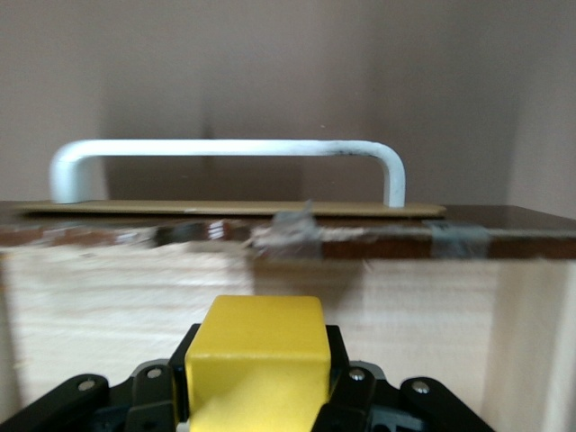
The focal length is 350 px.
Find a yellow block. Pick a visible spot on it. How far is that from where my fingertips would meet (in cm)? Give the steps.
Where the fingertips would meet: pixel (267, 344), depth ≈ 16.4 cm
Yellow block: pixel (258, 353), depth ≈ 12.2 cm
Forward = object depth - fingertip depth = 12.2 - 16.4 = -4.2 cm
Right of the fingertips ≈ 0.0 cm
Down from the fingertips ≈ -1.2 cm
Total distance = sqrt(forward^2 + right^2 + down^2) = sqrt((-4.2)^2 + 0.0^2 + (-1.2)^2) = 4.4 cm
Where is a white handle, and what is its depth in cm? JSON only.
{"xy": [70, 175], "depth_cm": 16.8}
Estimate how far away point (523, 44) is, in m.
0.274
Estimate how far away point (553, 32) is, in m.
0.271
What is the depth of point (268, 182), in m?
0.310
